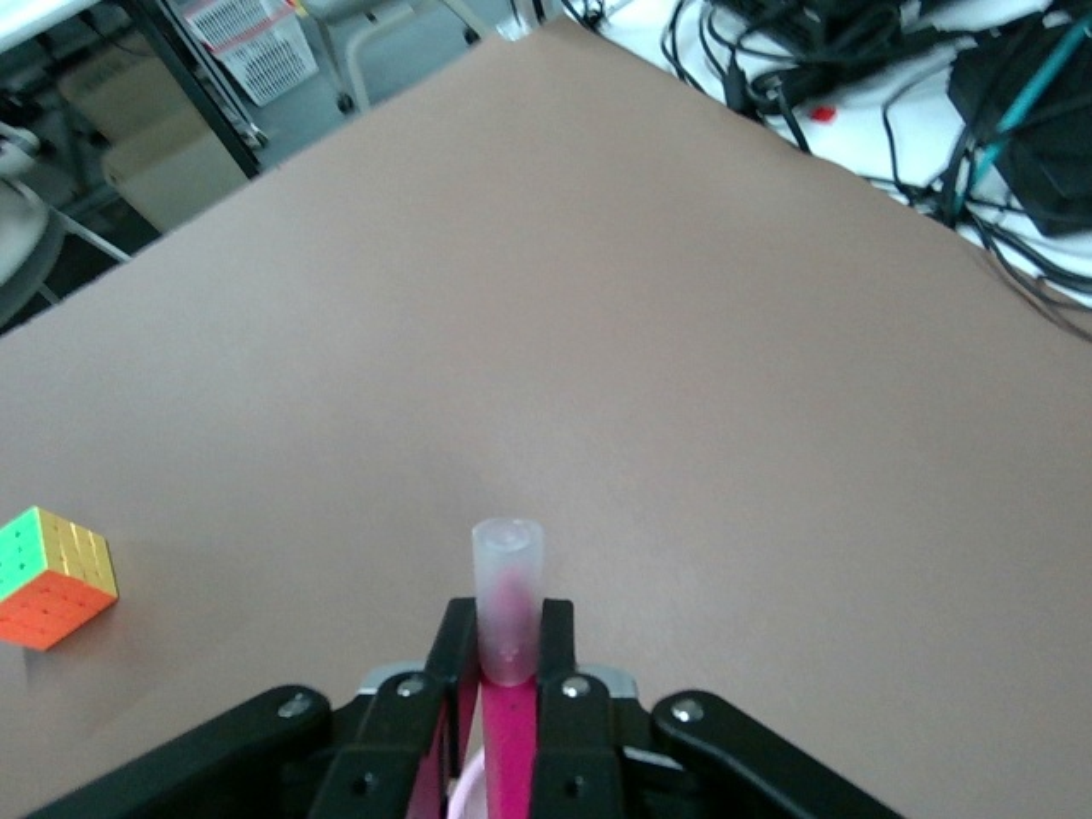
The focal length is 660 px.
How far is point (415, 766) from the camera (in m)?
0.090
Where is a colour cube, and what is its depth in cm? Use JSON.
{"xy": [55, 575], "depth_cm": 42.1}
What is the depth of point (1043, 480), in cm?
34.8
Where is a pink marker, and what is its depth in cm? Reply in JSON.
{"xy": [507, 601], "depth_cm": 14.4}
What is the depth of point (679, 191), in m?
0.538
